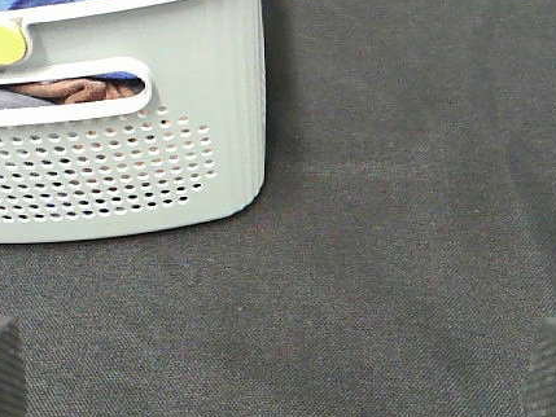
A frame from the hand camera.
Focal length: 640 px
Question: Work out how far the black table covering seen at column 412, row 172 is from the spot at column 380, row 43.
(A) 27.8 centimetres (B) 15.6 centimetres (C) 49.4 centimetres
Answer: B

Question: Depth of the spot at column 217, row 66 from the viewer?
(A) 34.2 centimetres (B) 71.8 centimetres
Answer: A

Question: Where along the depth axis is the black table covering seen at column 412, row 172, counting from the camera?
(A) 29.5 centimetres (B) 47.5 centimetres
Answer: B

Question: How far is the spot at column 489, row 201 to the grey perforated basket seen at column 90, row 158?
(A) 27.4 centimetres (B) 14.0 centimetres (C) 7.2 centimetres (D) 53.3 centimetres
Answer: A

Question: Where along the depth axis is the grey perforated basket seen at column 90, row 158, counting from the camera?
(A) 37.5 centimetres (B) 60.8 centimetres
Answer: A

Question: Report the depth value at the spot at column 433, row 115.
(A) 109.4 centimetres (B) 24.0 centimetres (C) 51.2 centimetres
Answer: C

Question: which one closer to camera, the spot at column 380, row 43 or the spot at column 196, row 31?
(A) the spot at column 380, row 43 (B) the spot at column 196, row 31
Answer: B

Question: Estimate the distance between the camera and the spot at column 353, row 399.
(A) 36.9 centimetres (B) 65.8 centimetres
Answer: A

